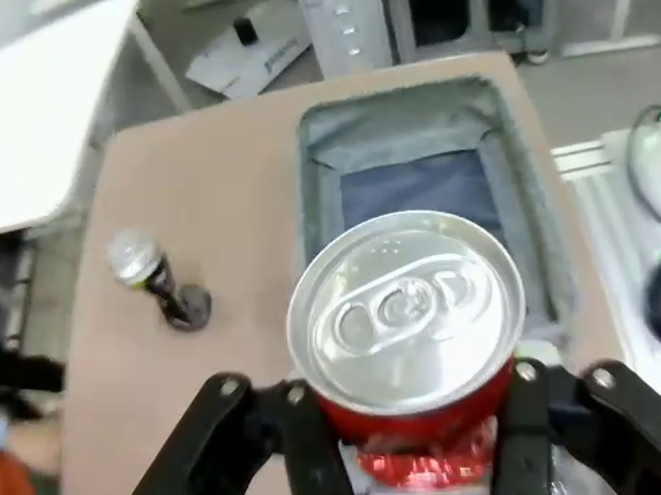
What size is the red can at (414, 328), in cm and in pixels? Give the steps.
Actual size: about 4.9 cm
Edge pixels: (287, 338), (523, 321)
Size in the image = sqrt((523 - 287)^2 + (338 - 321)^2) = 237 px
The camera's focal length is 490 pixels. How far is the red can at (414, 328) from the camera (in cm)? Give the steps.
Distance from the camera = focal length * actual size / size in the image = 490 * 4.9 / 237 = 10.1 cm
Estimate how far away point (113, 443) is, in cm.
42.5
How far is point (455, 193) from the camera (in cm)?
50.7
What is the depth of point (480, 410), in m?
0.091
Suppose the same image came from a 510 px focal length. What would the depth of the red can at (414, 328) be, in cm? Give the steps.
Distance from the camera = focal length * actual size / size in the image = 510 * 4.9 / 237 = 10.5 cm
